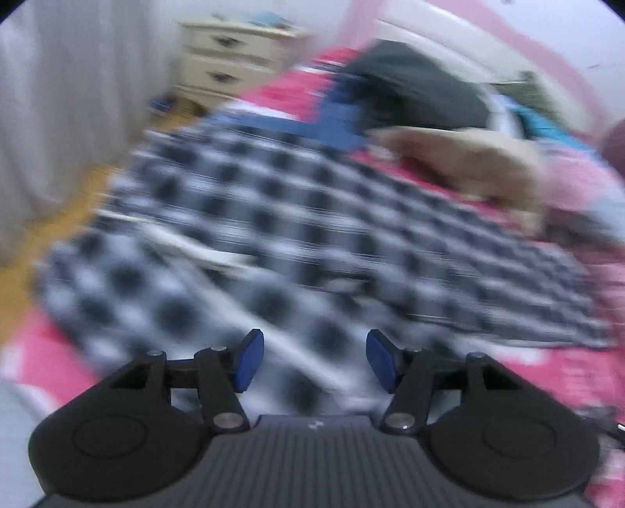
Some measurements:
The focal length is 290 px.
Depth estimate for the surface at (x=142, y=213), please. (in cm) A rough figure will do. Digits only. 27
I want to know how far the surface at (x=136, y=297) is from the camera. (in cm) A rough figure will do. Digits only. 23
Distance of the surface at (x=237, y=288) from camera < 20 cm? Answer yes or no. no
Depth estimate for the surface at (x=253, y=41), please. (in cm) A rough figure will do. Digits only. 94
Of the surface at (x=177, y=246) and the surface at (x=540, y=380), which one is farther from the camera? surface at (x=540, y=380)
